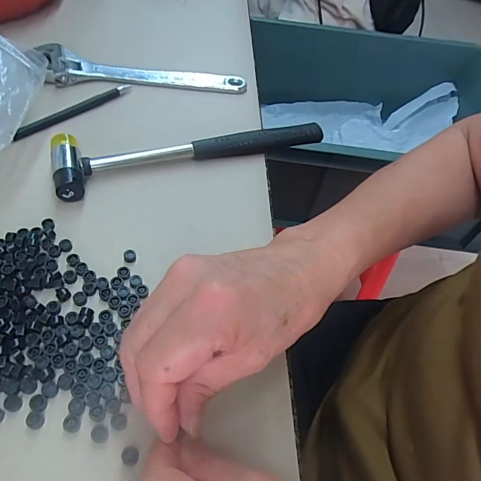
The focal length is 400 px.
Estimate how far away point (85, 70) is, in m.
0.428
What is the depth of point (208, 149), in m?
0.350
